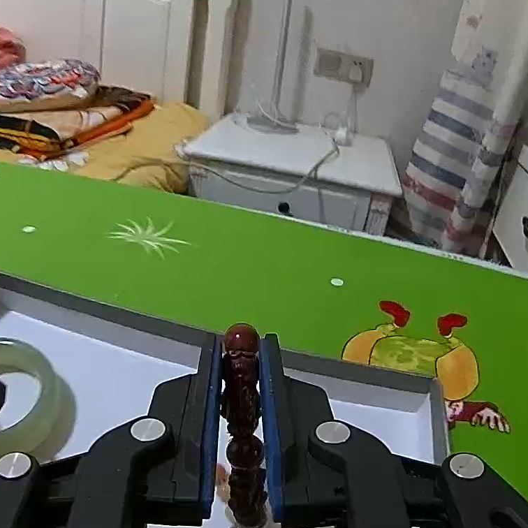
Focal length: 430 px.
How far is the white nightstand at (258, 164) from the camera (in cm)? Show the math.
Real size ≈ 52.7 cm
Opposite edges: (182, 150), (401, 191)
Size in pixels = √((401 - 182)² + (191 - 150)²) = 223 px
Depth = focal length · real size / size in pixels = 430 · 52.7 / 223 = 101.6 cm
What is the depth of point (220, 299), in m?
0.307
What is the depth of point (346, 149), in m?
1.138
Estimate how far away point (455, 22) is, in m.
1.032
